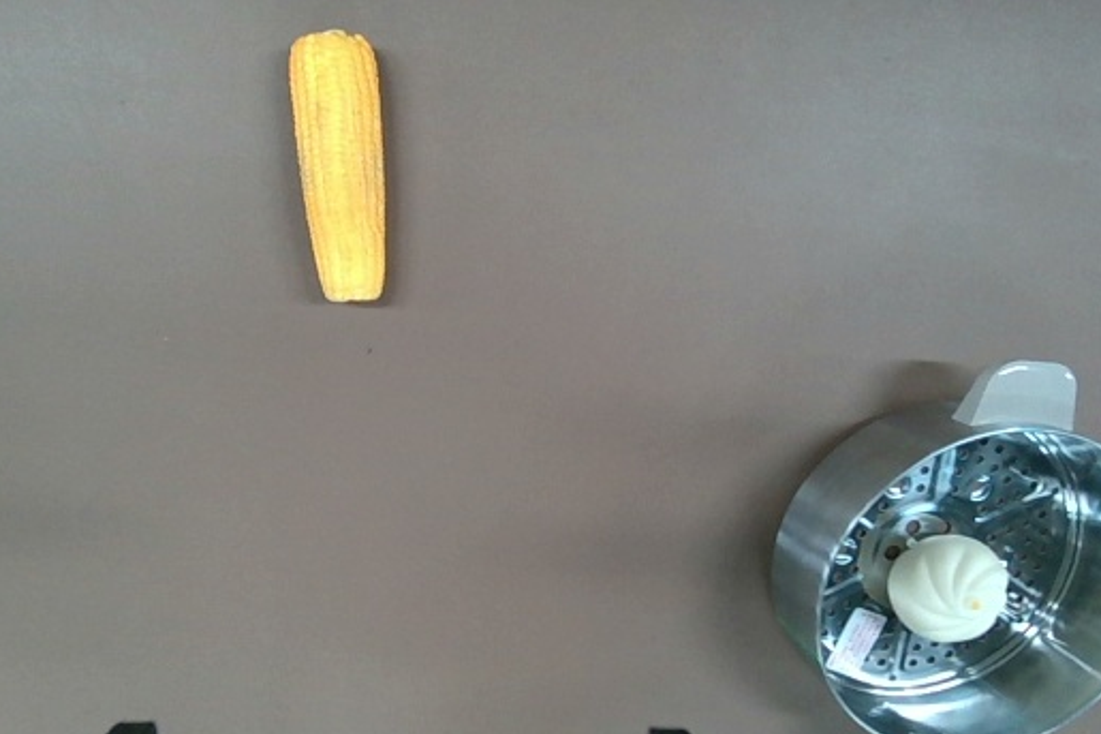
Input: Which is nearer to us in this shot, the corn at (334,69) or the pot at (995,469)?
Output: the corn
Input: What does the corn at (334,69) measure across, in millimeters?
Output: 49 millimeters
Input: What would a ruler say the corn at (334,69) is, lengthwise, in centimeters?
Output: 15.3 centimeters
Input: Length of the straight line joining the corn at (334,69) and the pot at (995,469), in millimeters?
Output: 530 millimeters
